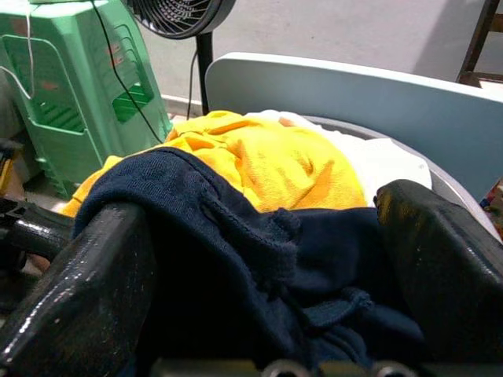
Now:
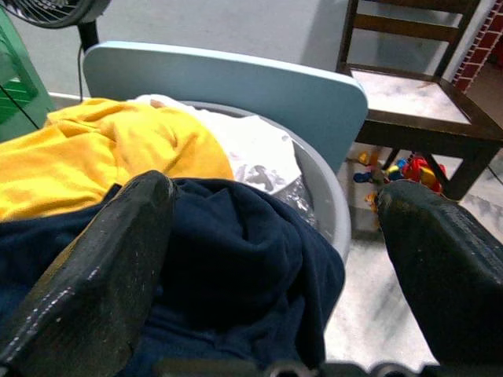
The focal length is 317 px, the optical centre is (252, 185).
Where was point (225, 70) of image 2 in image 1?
[354, 84]
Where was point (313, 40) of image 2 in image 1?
[432, 46]
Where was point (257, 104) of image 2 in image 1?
[385, 123]
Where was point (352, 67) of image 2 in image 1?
[481, 77]
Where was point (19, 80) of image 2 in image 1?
[140, 84]
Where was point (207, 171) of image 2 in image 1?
[342, 204]
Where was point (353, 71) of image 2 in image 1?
[482, 82]
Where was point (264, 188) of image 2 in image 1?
hidden
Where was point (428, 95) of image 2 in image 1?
out of view
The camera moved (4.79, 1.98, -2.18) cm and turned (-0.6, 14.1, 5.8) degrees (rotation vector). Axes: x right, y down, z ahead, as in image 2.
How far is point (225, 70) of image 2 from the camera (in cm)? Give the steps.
In image 1: (354, 84)
Lens distortion: small
With the camera's turn undone = (354, 84) rotated by (0.6, -14.1, -5.8) degrees = (263, 79)
Parallax in x = 263 - 225 = 38 px
Pixels from centre = 263 - 252 = 11 px
Depth = (focal length * move right - pixels from centre * move ahead) / parallax = (317 * 4.79 - 11 * (-2.18)) / 38 = (1518.43 - (-23.98)) / 38 = 1542.41 / 38 = 40.6 cm
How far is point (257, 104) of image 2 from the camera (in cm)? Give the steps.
In image 1: (385, 123)
Lens distortion: small
With the camera's turn undone = (385, 123) rotated by (0.6, -14.1, -5.8) degrees = (294, 115)
Parallax in x = 294 - 257 = 37 px
Pixels from centre = 294 - 252 = 42 px
Depth = (focal length * move right - pixels from centre * move ahead) / parallax = (317 * 4.79 - 42 * (-2.18)) / 37 = (1518.43 - (-91.56)) / 37 = 1609.99 / 37 = 43.5 cm
